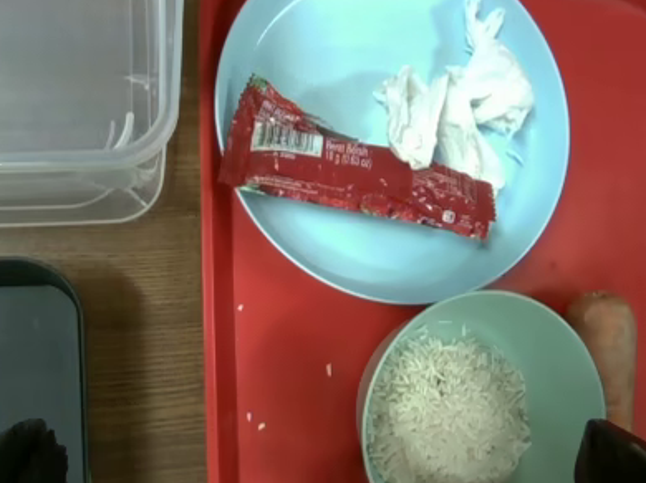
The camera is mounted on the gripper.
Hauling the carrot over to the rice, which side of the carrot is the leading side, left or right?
Left.
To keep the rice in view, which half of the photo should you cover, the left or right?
Left.
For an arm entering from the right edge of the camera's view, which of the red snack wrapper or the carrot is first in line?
The carrot.
